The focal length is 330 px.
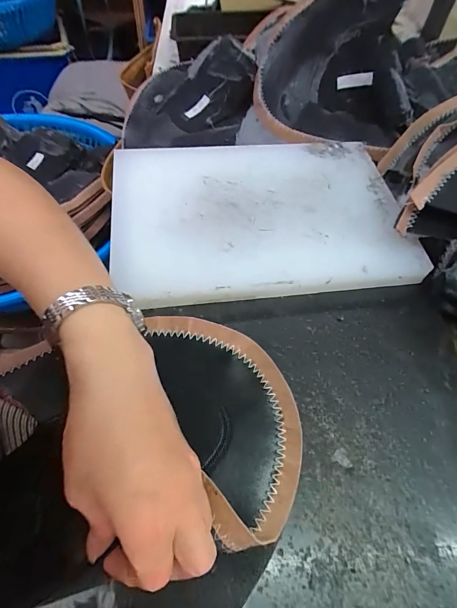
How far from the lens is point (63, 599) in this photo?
0.642 ft

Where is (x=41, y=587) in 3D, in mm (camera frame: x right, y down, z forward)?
(-111, 169, 199)

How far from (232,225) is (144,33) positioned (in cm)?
218.1

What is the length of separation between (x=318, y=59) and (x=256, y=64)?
3.23 inches

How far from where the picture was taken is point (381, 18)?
0.401 metres

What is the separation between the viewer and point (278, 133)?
1.472ft

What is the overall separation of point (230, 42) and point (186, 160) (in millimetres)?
262

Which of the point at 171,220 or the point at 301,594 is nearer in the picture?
the point at 301,594

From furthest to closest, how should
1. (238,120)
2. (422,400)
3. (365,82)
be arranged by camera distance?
(238,120) > (365,82) > (422,400)

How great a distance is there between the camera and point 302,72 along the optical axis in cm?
44.5

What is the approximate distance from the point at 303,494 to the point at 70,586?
0.504 ft

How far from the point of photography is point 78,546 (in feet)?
0.659

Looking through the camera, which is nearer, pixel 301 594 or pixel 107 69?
pixel 301 594

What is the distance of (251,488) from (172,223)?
0.240 m

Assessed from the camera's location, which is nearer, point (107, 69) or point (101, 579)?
point (101, 579)

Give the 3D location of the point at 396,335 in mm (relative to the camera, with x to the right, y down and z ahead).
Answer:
(155, 29, 308)

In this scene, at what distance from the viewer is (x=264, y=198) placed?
356mm

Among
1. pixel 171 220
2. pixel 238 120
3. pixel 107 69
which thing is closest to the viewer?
pixel 171 220

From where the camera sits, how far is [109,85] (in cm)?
99.4

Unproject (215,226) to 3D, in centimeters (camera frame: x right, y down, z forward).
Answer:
(-1.3, -7.6, 32.9)

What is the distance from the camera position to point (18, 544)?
210 millimetres

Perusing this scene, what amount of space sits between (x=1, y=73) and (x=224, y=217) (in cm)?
153.9

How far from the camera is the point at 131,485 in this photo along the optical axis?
15.8 cm
